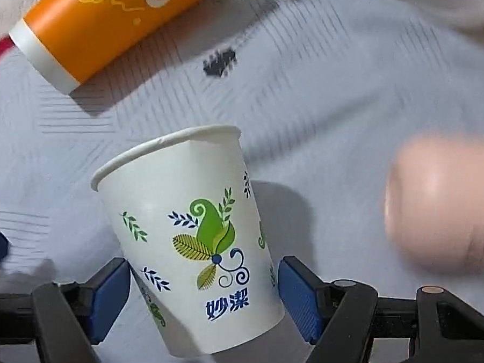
- Would a robot be mistaken if it reported that the beige cup at [465, 202] appears left of the small white paper cup at [179, 200] in the camera image?
- Yes.
- To widen the gap between the small white paper cup at [179, 200] and the beige cup at [465, 202] by moving only the small white paper cup at [179, 200], should it be shoved right or left in the image?
- Left.
